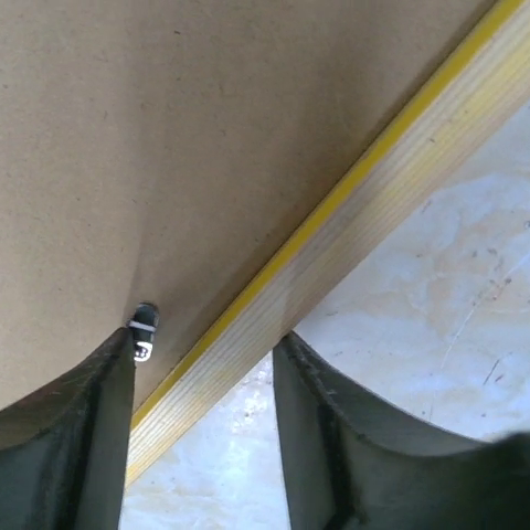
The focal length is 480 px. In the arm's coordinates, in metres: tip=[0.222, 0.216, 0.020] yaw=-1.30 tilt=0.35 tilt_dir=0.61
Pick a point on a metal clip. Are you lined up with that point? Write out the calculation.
Metal clip: pixel (145, 319)
Going straight down, the gripper lands at: (207, 328)
Offset right in the picture ~ -0.021 m
Offset up in the picture ~ 0.000 m
Picture right, in the arm's axes = (cos(yaw), sin(yaw)) = (cos(-1.30), sin(-1.30)) = (0.267, -0.964)
Picture up, in the arm's axes = (-sin(yaw), cos(yaw)) = (0.964, 0.267)
Move = offset right * picture right + offset up * picture up = -0.021 * (0.267, -0.964) + 0.000 * (0.964, 0.267) = (-0.006, 0.020) m
Goal = tip + move = (0.222, 0.216) + (-0.006, 0.020) = (0.216, 0.236) m
Distance to move = sqrt((-0.006)**2 + 0.020**2) = 0.021 m
Lined up (within 0.02 m)? 0.021 >= 0.02, so no
